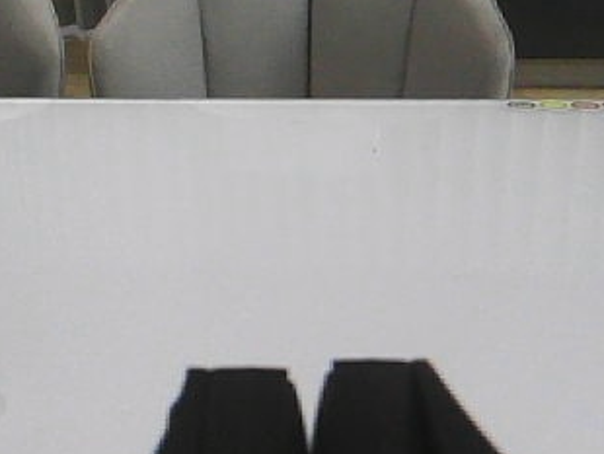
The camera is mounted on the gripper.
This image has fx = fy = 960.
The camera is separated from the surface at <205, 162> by 29.4 in.
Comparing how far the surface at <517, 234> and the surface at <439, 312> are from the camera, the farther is the surface at <517, 234>.
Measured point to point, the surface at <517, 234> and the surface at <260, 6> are 25.0 in apart.
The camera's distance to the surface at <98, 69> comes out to 42.8 in.
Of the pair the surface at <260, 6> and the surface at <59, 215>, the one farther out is the surface at <260, 6>.
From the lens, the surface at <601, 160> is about 29.3 in away.
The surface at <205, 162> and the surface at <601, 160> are 12.0 in apart.
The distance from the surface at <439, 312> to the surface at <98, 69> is 26.5 in.
